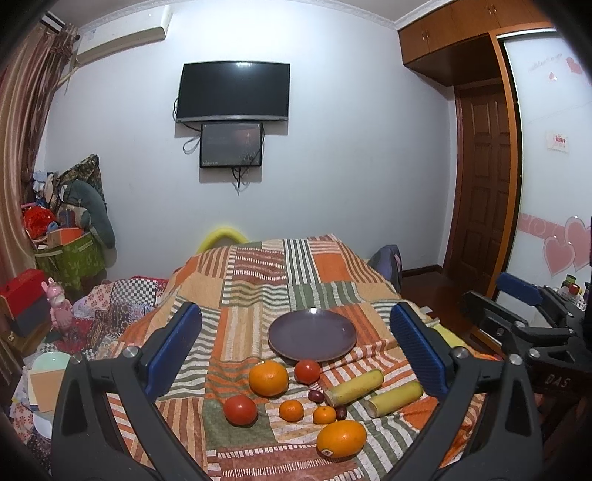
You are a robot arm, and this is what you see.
Input: Which is the more distant of the spot at (344, 253) and the spot at (224, 367)?
Output: The spot at (344, 253).
Input: What's the as-the-crow-flies distance from the spot at (286, 186) to the spot at (200, 224), in m? Round it.
Output: Roughly 0.6m.
Input: Camera distance of the spot at (205, 202), in m? Round it.
Output: Roughly 1.4m.
Input: i need the depth for the spot at (200, 224)
[m] Round it.
Output: Roughly 1.4m.
Input: Estimate the camera's range to the spot at (278, 224). [m] Round it.
Output: Roughly 1.6m.
Input: I need to know which is nearer the camera, the spot at (286, 186) or the spot at (288, 409).
Output: The spot at (288, 409).
Input: what is distance between the spot at (344, 253) and the spot at (288, 409)
[m] Round it.
Output: Roughly 0.7m.
